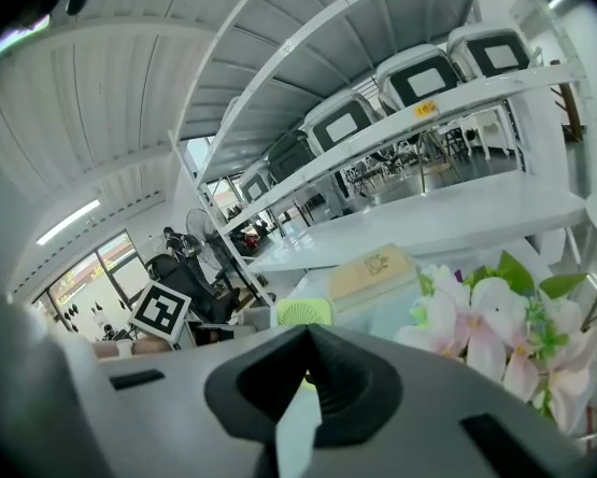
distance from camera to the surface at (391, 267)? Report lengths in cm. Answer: 35.3
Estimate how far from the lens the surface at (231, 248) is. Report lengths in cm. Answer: 125.1
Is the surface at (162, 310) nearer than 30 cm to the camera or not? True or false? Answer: true
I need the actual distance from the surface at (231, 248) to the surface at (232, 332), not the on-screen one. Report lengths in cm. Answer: 111.9
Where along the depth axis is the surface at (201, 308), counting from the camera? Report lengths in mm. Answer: 1193
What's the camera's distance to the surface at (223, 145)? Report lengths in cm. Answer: 84.7
